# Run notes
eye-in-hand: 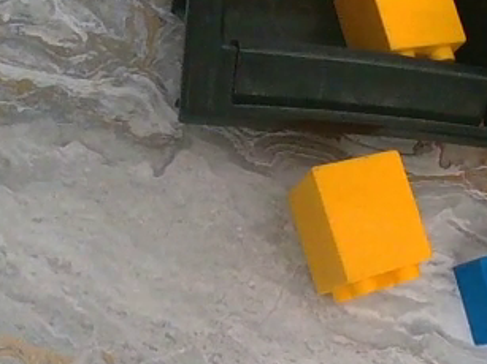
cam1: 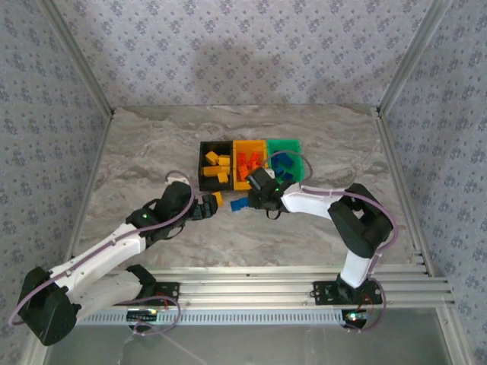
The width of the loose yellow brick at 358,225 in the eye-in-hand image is 4.2 centimeters.
